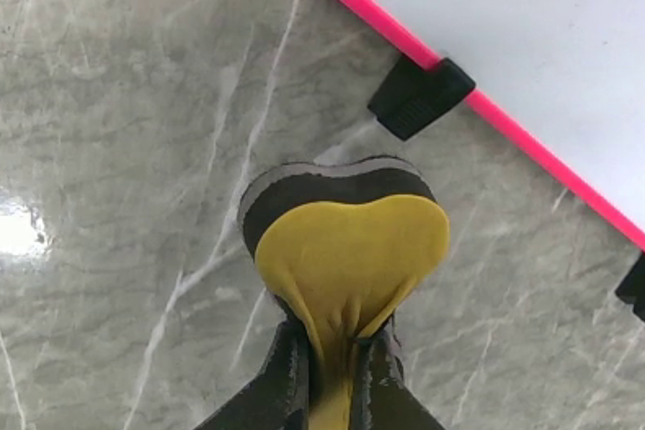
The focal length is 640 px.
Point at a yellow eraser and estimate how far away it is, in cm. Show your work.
Position in the image: (346, 254)
Edge pixels: (287, 310), (445, 257)
Apparent size = sqrt((445 - 287)^2 + (310 - 257)^2) = 167 px
True size ≈ 3.1 cm
Depth = focal length * true size / apparent size = 640 * 3.1 / 167 = 11.9 cm
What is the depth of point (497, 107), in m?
0.220
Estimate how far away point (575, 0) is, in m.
0.196
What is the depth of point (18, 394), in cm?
21.3
